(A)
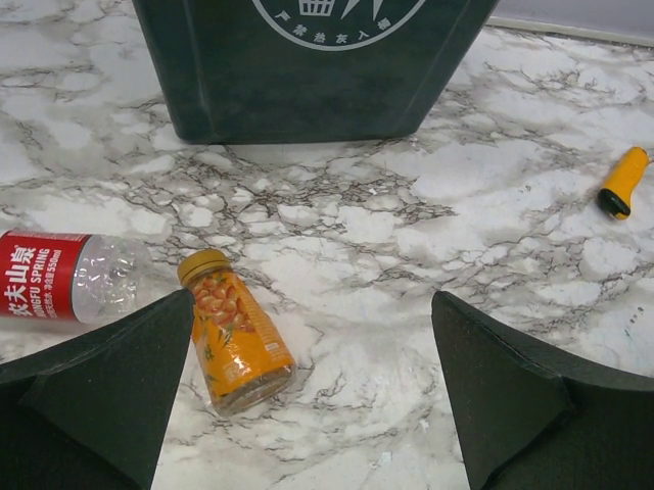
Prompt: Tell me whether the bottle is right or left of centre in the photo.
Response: left

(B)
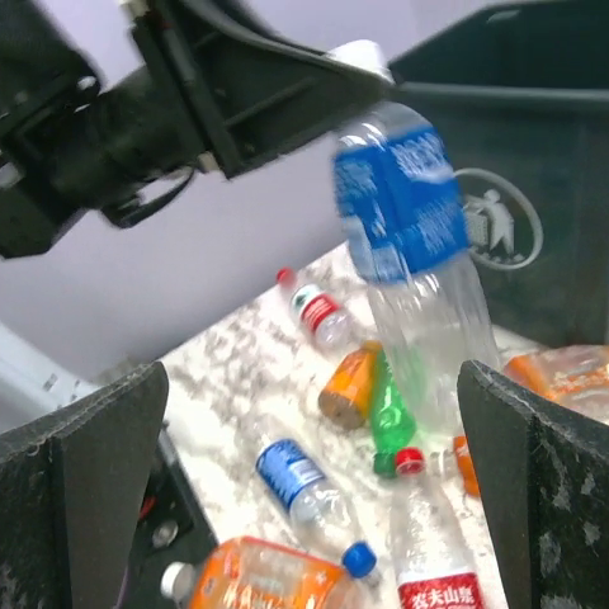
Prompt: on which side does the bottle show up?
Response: right

